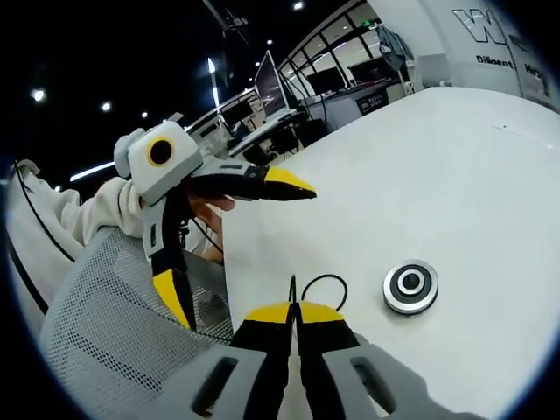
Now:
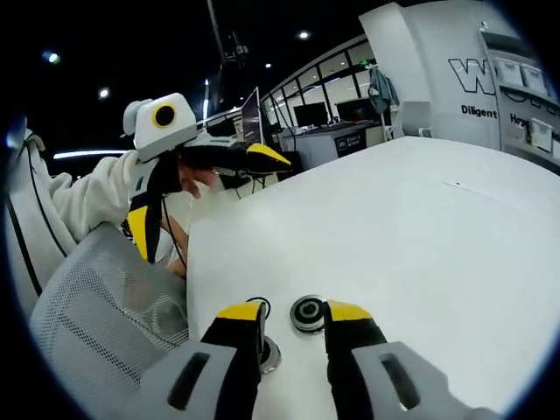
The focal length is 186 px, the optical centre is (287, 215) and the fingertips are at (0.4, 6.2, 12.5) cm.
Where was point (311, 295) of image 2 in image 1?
[406, 259]
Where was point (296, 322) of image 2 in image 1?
[391, 301]
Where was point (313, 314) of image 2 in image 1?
[417, 289]
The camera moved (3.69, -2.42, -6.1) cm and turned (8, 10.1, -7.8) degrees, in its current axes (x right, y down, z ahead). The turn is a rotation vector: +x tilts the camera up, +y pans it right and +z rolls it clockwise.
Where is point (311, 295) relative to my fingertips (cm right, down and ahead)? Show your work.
Match in image 1: (406, 259)
Lens distortion: too large to triangulate
Depth ≈ 18.6 cm
Right of the camera ≈ 2.5 cm
Down from the camera ≈ 8.6 cm
Offset = (right, down, depth) − fingertips = (2.5, 8.6, 18.6) − (0.4, 6.2, 12.5) = (2.1, 2.4, 6.1) cm
Between the fingers? no
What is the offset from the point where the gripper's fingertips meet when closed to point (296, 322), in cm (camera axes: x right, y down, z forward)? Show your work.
Match in image 1: (391, 301)
Lens distortion: too large to triangulate
Depth ≈ 16.1 cm
Right of the camera ≈ 0.8 cm
Down from the camera ≈ 10.5 cm
Offset = (right, down, depth) − fingertips = (0.8, 10.5, 16.1) − (0.4, 6.2, 12.5) = (0.4, 4.3, 3.6) cm
Between the fingers? no
